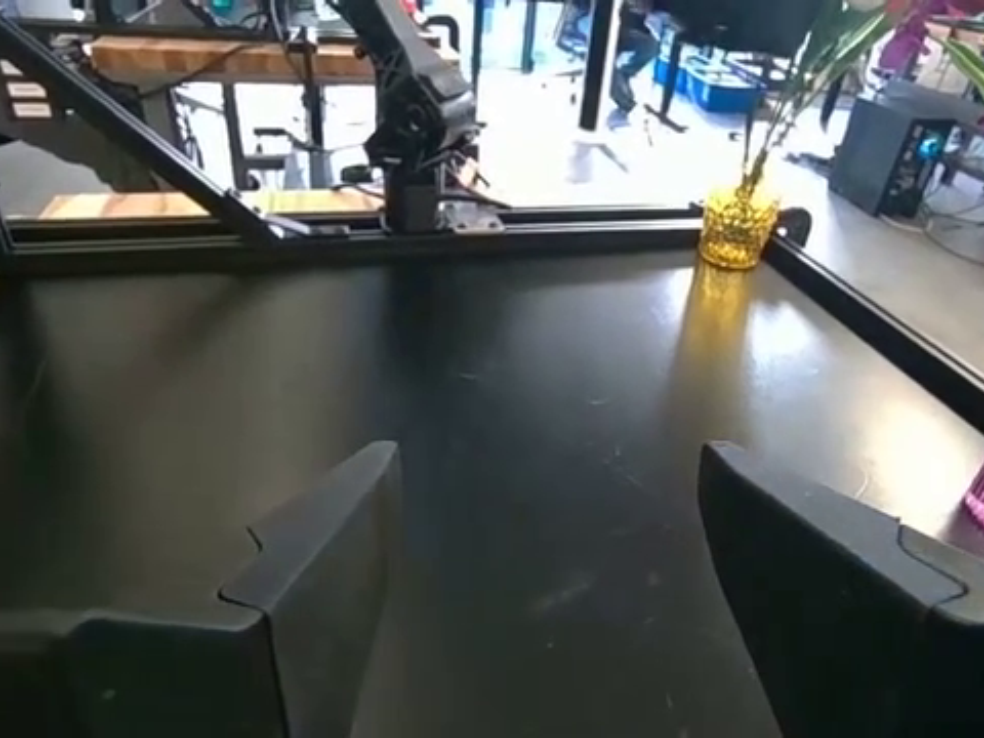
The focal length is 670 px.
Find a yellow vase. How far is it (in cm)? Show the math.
Location: (741, 212)
Opposite edges: (733, 267), (744, 186)
Size in the image = √((744 − 733)² + (267 − 186)²) = 82 px
True size ≈ 7.8 cm
Depth = focal length × true size / size in the image = 670 × 7.8 / 82 = 63.7 cm
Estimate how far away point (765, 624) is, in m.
0.087
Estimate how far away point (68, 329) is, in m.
0.489
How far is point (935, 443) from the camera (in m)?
0.444
